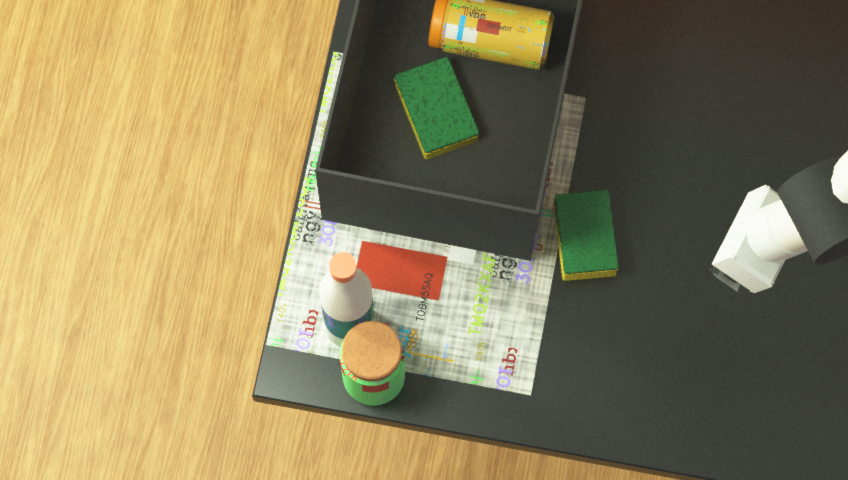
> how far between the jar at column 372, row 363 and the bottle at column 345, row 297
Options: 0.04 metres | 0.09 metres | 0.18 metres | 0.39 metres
0.09 metres
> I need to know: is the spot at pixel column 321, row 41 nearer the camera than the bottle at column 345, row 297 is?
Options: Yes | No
No
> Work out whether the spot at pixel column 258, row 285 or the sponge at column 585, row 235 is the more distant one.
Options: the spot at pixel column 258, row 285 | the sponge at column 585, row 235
the spot at pixel column 258, row 285
